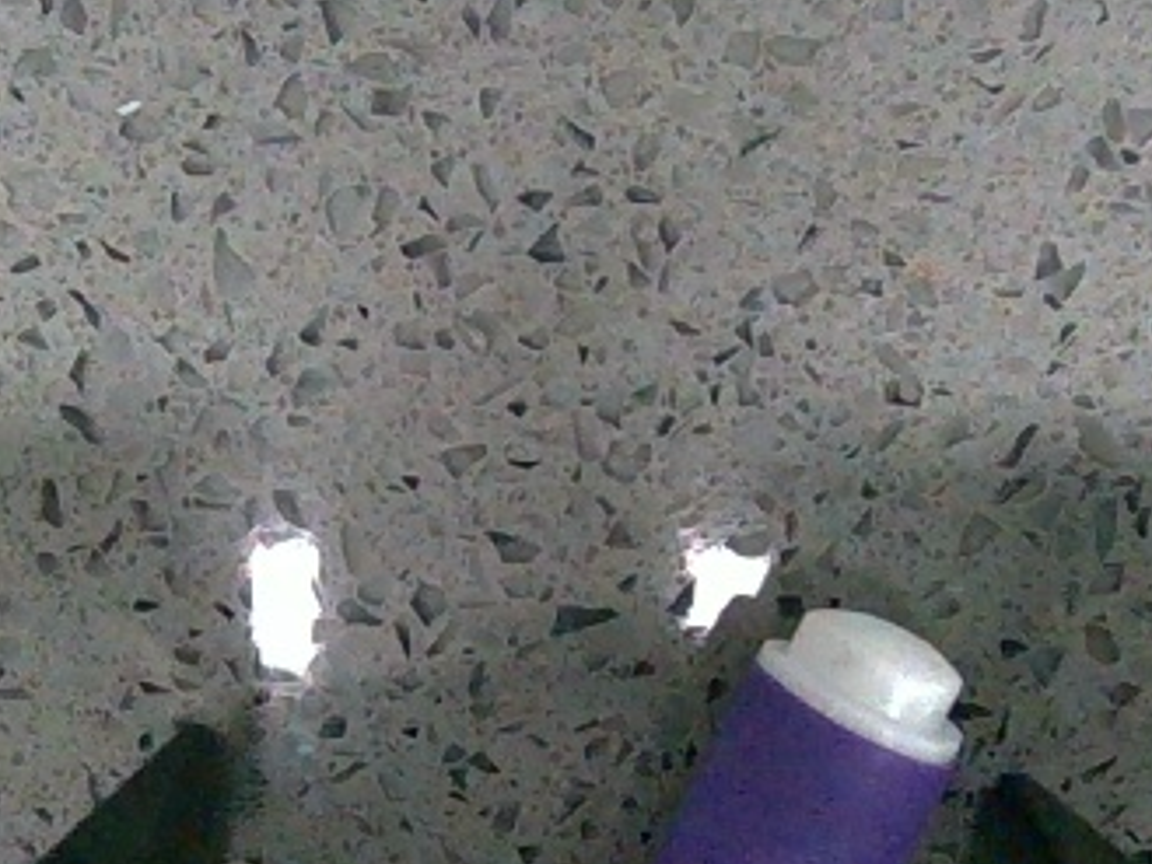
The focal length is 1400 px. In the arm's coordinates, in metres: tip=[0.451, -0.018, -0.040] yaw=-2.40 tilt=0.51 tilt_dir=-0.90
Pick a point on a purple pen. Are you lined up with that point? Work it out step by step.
Purple pen: pixel (824, 778)
Spot straight below the gripper: (585, 779)
Error right in the image ≈ 0.014 m
Error up in the image ≈ 0.002 m
Image right, in the arm's axes = (cos(yaw), sin(yaw)) = (cos(-2.40), sin(-2.40)) = (-0.737, -0.675)
Image up, in the arm's axes = (-sin(yaw), cos(yaw)) = (0.675, -0.737)
Move = error right × image right + error up × image up = 0.014 × (-0.737, -0.675) + 0.002 × (0.675, -0.737) = (-0.009, -0.011) m
Target = tip + move = (0.451, -0.018) + (-0.009, -0.011) = (0.442, -0.029) m
Length of the move = √((-0.009)² + (-0.011)²) = 0.014 m
Lined up (within 0.02 m)? 0.014 < 0.02, so yes
